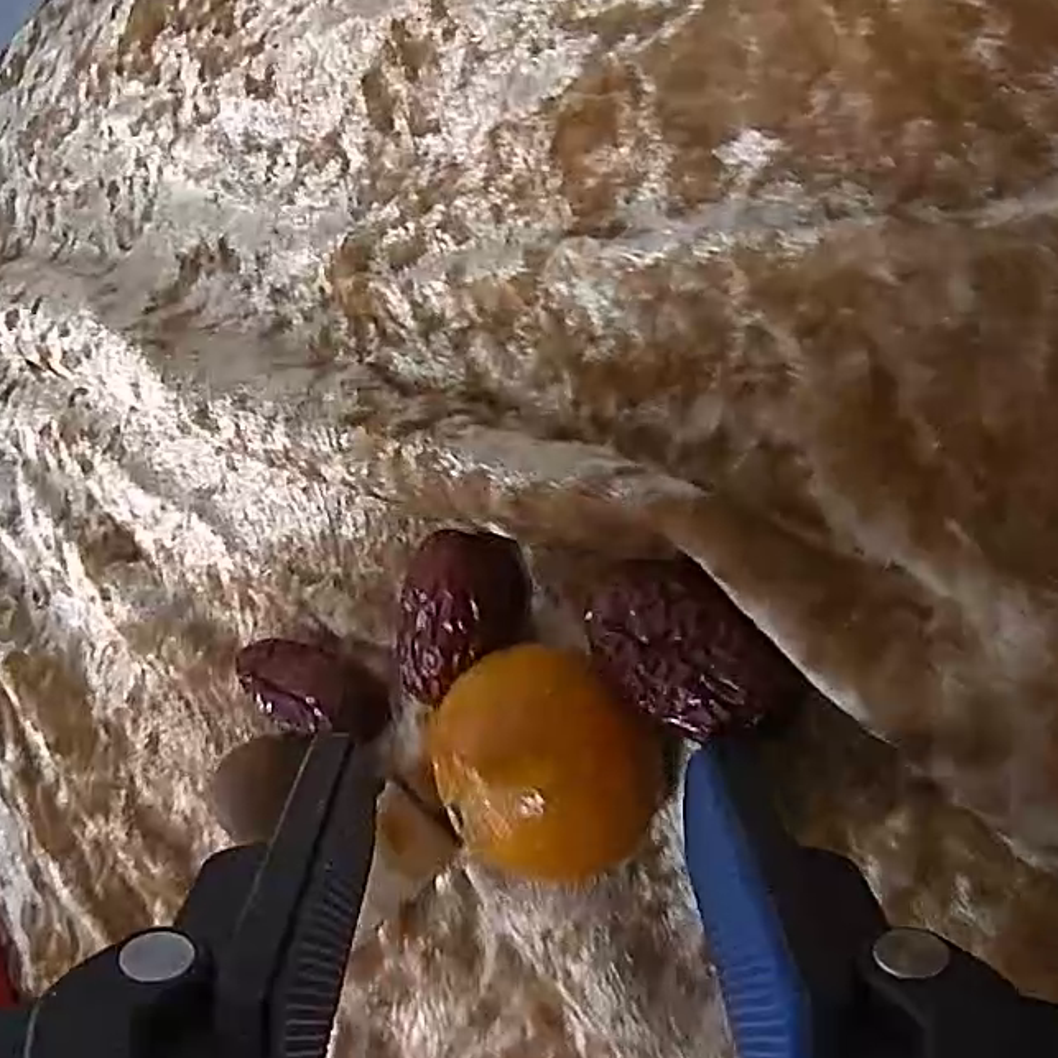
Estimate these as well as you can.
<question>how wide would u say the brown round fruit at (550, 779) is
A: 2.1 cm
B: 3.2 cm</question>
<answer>B: 3.2 cm</answer>
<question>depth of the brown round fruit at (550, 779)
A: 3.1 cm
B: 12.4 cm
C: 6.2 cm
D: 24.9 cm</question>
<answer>B: 12.4 cm</answer>
